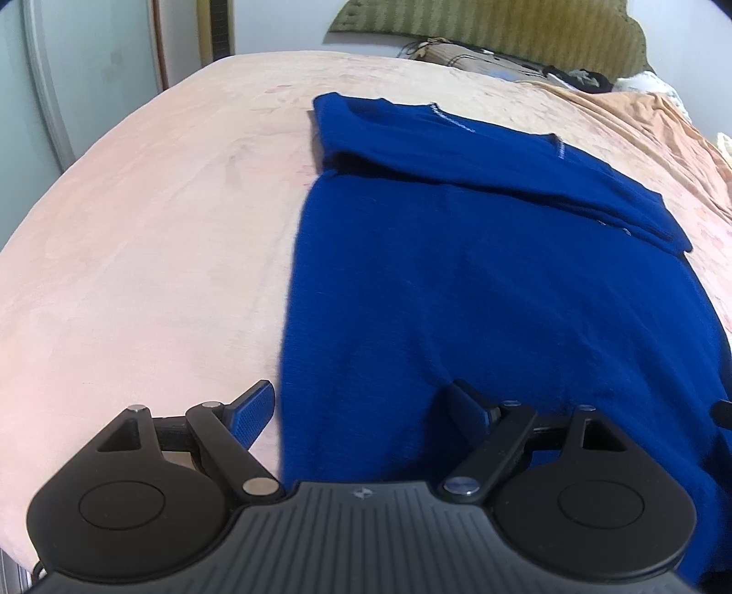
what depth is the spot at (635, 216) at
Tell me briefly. Maybe 0.279 metres.
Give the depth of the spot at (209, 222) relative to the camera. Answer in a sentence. The camera is 0.221 metres from the spot at (209, 222).
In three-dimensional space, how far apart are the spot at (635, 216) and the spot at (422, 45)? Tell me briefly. approx 1.307 metres
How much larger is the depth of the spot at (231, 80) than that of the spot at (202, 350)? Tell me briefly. Close to 0.289 metres.
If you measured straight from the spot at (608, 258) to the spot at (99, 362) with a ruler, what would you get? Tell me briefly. Approximately 0.380 metres.
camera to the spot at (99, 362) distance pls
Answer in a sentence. I'd say 0.147 metres.
